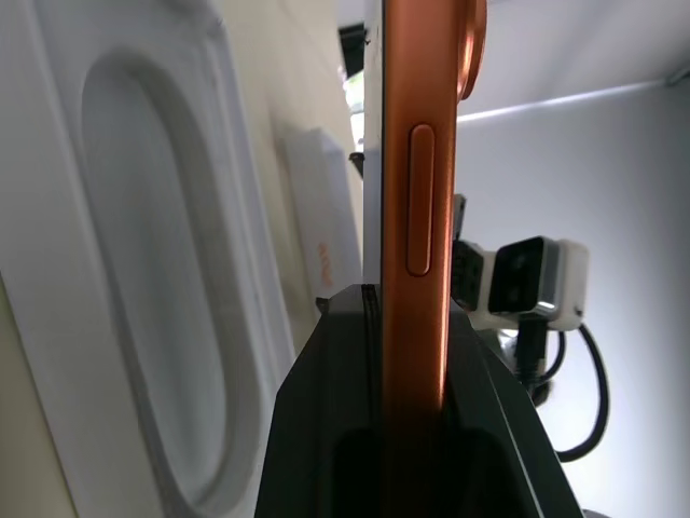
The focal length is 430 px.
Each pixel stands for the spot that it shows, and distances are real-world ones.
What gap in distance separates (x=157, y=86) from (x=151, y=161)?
0.027 metres

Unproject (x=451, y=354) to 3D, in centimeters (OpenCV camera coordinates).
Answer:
(1.7, 1.5, 7.0)

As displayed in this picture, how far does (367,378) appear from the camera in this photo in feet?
0.212

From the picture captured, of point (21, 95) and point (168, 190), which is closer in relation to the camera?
point (21, 95)

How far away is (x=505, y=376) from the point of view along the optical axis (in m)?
0.068

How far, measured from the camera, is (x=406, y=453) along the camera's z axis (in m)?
0.061

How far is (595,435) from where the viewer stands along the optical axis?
0.879ft

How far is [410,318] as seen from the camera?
6.0cm

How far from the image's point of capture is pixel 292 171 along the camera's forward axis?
309 millimetres

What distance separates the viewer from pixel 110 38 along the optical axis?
0.395 feet

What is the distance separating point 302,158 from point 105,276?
9.38 inches

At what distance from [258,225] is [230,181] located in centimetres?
3.2

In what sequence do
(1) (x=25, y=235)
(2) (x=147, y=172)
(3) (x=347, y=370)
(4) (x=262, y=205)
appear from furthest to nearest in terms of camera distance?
(4) (x=262, y=205) → (2) (x=147, y=172) → (1) (x=25, y=235) → (3) (x=347, y=370)

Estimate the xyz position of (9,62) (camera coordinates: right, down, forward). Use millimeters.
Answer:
(-69, -41, 86)

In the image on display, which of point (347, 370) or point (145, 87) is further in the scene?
point (145, 87)

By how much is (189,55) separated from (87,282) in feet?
0.370

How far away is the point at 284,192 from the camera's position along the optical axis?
286mm

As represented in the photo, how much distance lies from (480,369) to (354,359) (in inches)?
0.79

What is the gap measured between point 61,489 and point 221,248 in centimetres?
9.9

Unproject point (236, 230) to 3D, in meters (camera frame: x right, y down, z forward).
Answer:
(-0.048, -0.014, 0.189)

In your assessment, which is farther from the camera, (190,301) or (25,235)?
(190,301)

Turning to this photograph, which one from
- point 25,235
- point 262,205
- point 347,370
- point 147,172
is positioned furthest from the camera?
point 262,205

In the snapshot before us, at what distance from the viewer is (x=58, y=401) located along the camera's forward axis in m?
0.096
